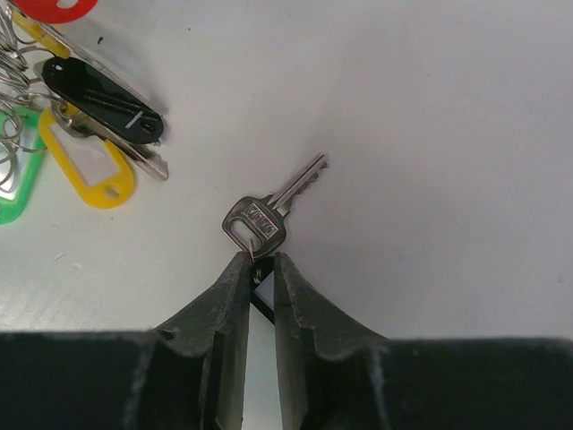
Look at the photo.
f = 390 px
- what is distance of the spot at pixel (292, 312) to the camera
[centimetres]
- It's 8.7 centimeters away.
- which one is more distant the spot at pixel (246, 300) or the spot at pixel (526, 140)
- The spot at pixel (526, 140) sits farther back.
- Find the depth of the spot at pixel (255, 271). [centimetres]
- About 15.6 centimeters from the camera.
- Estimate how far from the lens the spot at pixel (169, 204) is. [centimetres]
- 15.5 centimeters from the camera.
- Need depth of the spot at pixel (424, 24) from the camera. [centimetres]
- Around 17.5 centimeters.
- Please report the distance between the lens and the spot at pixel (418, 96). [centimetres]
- I'd say 17.1 centimeters.
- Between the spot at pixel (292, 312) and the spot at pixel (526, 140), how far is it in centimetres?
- Looks like 14.6 centimeters.
